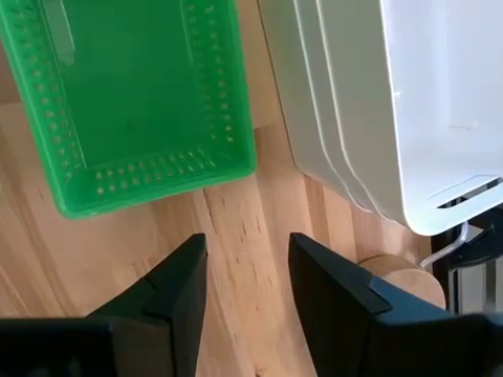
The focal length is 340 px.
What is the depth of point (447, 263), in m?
0.361
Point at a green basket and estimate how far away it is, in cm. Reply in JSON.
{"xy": [128, 66], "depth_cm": 23.2}
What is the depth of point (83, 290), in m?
0.263
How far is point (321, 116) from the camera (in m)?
0.224
